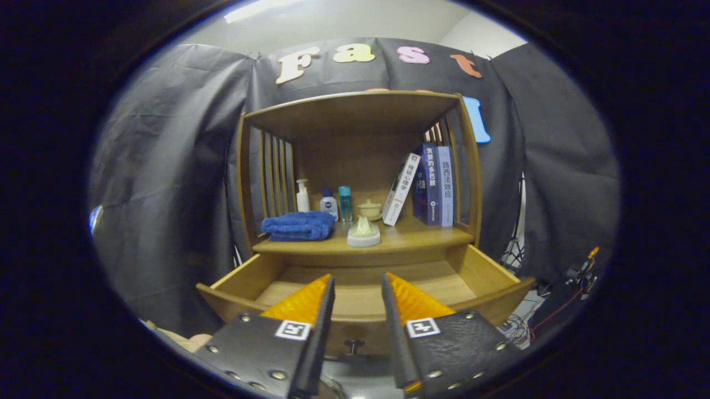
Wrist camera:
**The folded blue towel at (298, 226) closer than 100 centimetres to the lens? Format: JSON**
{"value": true}

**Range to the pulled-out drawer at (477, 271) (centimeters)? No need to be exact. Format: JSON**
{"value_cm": 30}

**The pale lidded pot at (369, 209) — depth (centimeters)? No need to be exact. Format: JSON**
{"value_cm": 60}

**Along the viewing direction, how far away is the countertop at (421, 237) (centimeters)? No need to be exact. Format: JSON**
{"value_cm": 40}

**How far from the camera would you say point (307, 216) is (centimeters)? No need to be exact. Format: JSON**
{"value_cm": 46}

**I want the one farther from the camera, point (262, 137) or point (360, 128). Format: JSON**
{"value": "point (360, 128)"}

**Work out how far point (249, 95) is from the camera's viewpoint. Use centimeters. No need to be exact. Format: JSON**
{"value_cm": 70}

